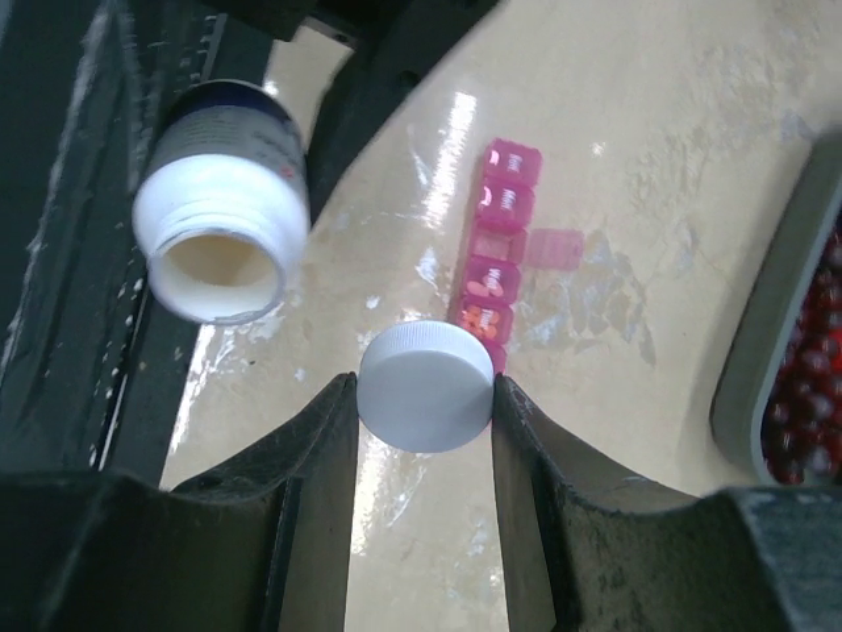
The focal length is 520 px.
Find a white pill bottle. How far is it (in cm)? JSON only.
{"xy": [220, 216], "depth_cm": 13.7}
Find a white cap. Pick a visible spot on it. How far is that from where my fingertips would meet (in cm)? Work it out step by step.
Where the fingertips would meet: at (426, 386), depth ≈ 14.9 cm
White cap: at (425, 389), depth ≈ 14.0 cm
Ahead = object depth − fingertip depth = 14.0 − 14.9 = -0.9 cm
Right of the fingertips ≈ 0.0 cm
Down from the fingertips ≈ 0.0 cm
Total distance = √(ahead² + right² + down²) = √((-0.9)² + 0.0² + 0.0²) = 0.9 cm
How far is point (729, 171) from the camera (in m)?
0.427
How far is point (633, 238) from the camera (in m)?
0.409
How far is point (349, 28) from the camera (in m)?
0.194
